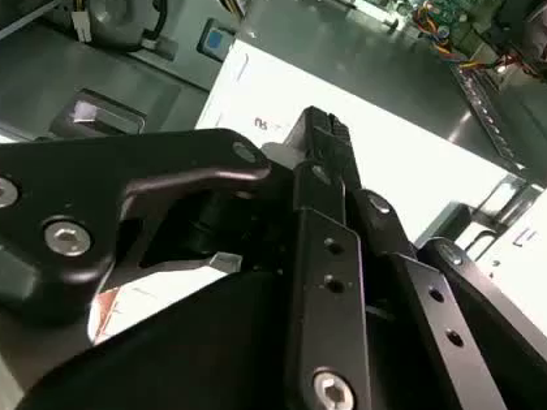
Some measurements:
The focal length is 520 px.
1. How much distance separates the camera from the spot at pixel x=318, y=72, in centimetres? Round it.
21 cm
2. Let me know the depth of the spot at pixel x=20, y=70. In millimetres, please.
296 mm
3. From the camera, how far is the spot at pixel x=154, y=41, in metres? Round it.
0.35 m
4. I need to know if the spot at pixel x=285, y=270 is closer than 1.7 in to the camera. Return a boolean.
false
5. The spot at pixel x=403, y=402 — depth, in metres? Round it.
0.08 m
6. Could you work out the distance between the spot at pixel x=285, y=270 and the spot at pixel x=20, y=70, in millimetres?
268 mm
